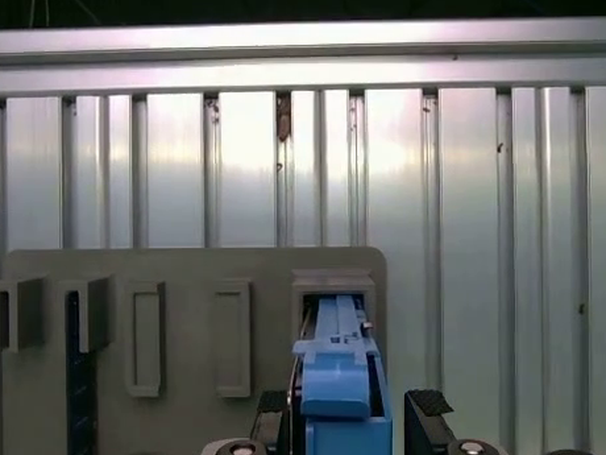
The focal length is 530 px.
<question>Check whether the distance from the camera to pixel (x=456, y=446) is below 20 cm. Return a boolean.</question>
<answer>True</answer>
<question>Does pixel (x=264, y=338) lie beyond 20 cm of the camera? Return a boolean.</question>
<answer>True</answer>
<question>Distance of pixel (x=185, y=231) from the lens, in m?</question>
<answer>The camera is 0.288 m from pixel (x=185, y=231).</answer>
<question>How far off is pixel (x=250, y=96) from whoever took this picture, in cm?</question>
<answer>Maybe 28.4 cm.</answer>
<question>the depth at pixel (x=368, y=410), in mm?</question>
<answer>Close to 124 mm.</answer>
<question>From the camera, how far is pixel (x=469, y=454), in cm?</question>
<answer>Around 10.9 cm.</answer>
